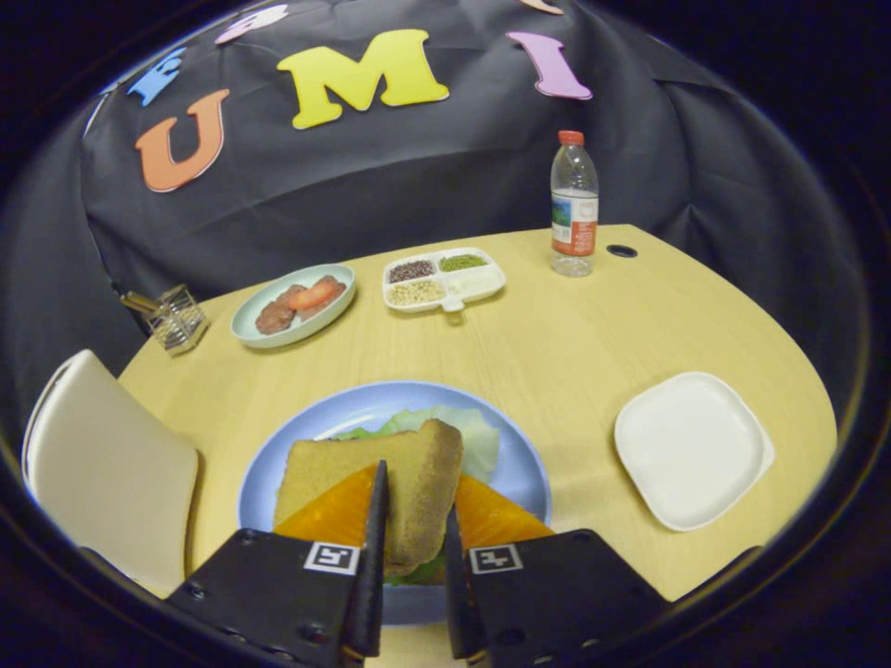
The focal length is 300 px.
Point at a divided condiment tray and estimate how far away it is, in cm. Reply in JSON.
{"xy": [430, 286], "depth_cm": 37.6}
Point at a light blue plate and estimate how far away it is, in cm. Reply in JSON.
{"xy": [360, 406], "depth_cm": 22.4}
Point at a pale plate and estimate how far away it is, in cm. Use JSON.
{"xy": [306, 276], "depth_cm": 47.6}
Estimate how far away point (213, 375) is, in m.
0.328
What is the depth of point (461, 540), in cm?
7.5
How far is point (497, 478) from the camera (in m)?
0.157
